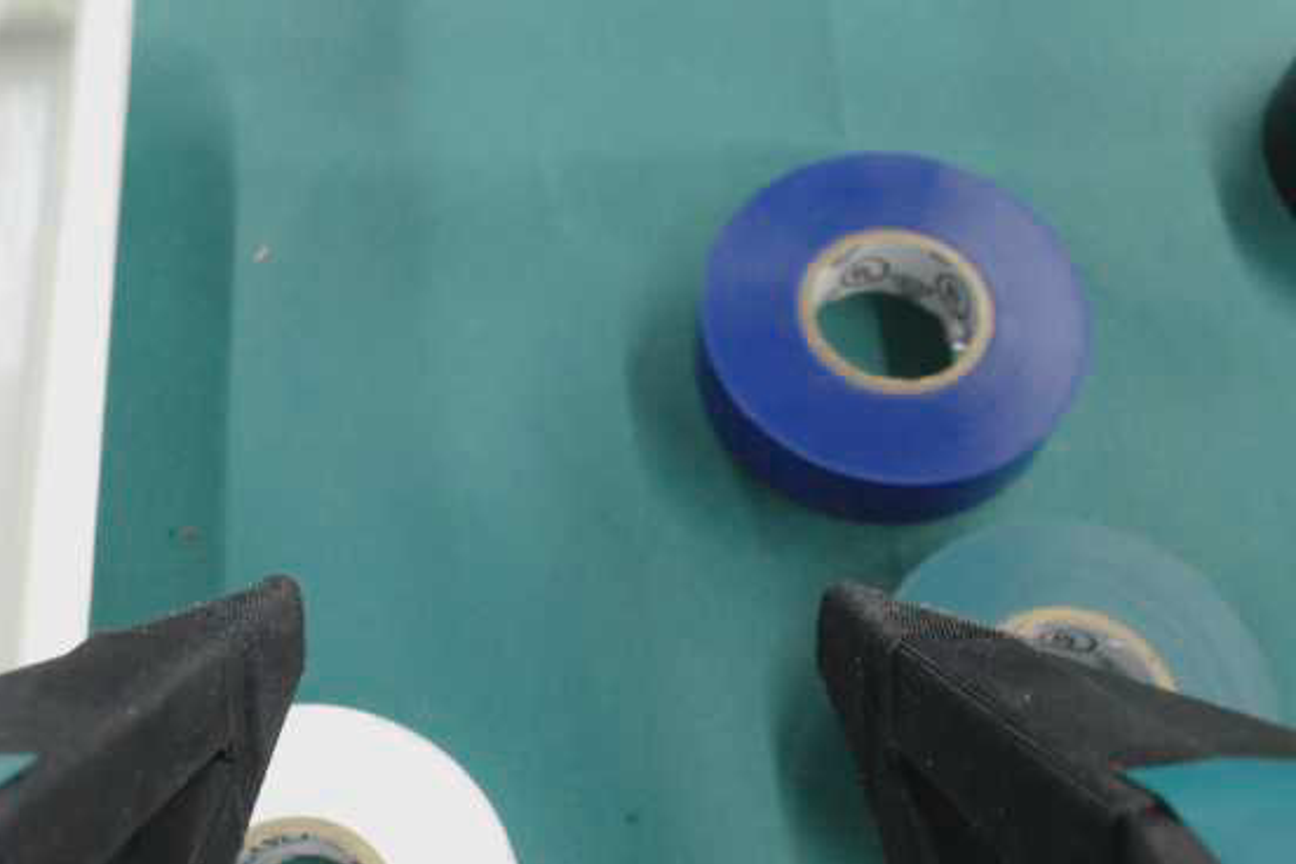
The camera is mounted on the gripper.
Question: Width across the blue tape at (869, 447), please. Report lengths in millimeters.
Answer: 73

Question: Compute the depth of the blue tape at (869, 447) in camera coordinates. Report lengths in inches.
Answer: 11

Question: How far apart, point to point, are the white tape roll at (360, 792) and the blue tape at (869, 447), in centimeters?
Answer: 11

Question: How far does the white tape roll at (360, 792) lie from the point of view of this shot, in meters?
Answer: 0.25

